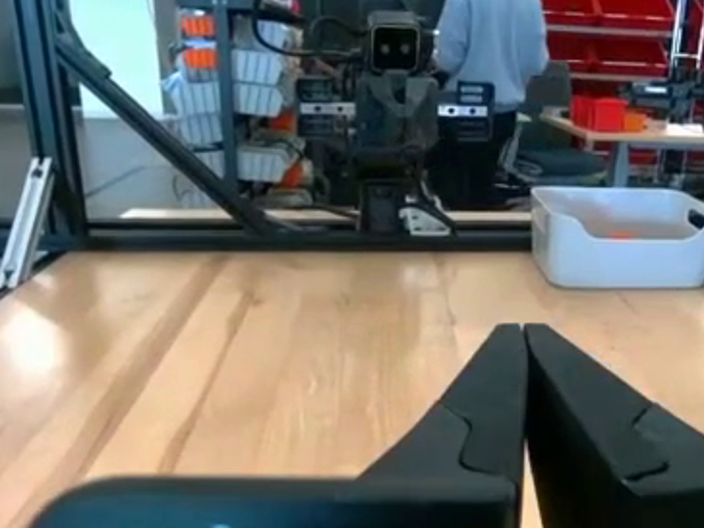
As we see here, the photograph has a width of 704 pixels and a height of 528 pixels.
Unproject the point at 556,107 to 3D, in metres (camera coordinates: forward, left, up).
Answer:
(3.264, -1.118, 0.861)

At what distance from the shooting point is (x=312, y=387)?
1.535ft

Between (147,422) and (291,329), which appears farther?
(291,329)

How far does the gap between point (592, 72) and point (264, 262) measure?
3639 mm

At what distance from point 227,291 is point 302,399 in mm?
223

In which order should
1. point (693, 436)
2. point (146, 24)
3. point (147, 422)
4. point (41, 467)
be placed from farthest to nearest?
point (146, 24) > point (147, 422) > point (41, 467) > point (693, 436)

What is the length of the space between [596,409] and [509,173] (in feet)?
11.949

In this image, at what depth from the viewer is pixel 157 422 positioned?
1.426 ft

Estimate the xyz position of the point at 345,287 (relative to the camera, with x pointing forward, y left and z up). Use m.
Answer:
(0.654, 0.004, -0.023)

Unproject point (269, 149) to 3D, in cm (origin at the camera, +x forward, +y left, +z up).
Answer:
(284.4, 34.9, 50.8)

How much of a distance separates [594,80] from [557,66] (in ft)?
1.503

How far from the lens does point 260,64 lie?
2661 mm

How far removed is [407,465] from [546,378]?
1.14 inches

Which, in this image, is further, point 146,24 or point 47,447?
point 146,24

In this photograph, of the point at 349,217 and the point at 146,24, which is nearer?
the point at 349,217

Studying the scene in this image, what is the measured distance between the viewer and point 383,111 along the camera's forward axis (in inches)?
21.23

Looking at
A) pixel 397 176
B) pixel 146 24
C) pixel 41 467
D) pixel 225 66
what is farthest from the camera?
pixel 146 24

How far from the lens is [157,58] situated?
206.71 inches

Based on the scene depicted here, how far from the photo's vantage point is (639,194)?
70.9 centimetres

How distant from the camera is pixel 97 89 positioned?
2.299 feet

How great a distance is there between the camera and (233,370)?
1.629 feet

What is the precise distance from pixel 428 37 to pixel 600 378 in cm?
55.7

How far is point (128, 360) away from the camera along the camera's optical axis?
0.515 meters
